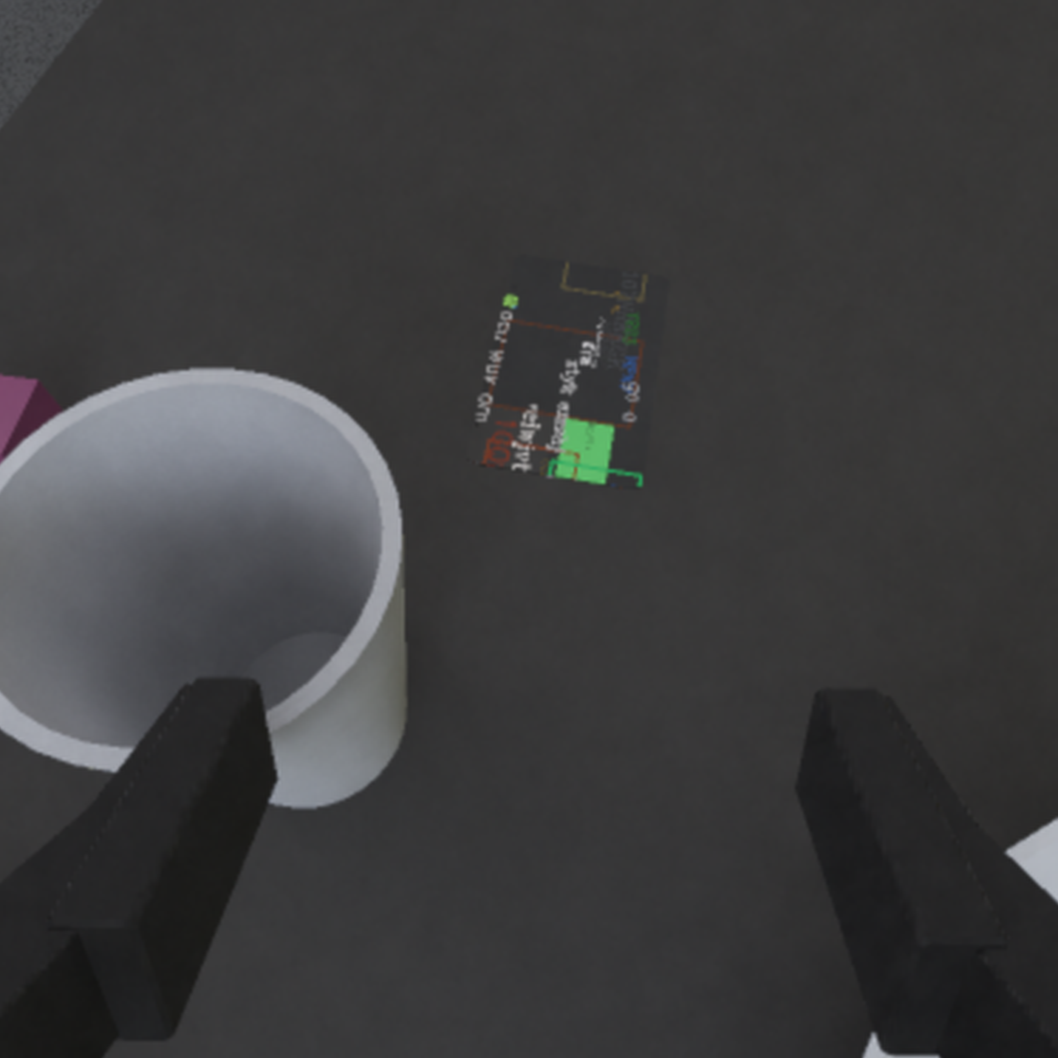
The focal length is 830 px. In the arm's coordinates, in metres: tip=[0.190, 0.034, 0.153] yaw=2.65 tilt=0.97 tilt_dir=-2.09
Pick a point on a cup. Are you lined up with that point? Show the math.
Cup: at (188, 578)
Spot straight below the gripper: (524, 836)
Offset right in the image ≈ -0.074 m
Offset up in the image ≈ 0.045 m
Image right, in the arm's axes = (cos(yaw), sin(yaw)) = (cos(2.65), sin(2.65)) = (-0.882, 0.472)
Image up, in the arm's axes = (-sin(yaw), cos(yaw)) = (-0.472, -0.882)
Move = offset right · image right + offset up · image up = -0.074 · (-0.882, 0.472) + 0.045 · (-0.472, -0.882) = (0.044, -0.075) m
Goal = tip + move = (0.190, 0.034) + (0.044, -0.075) = (0.234, -0.041) m
Distance to move = √(0.044² + (-0.075)²) = 0.087 m
Lined up (within 0.02 m)? 0.087 ≥ 0.02, so no
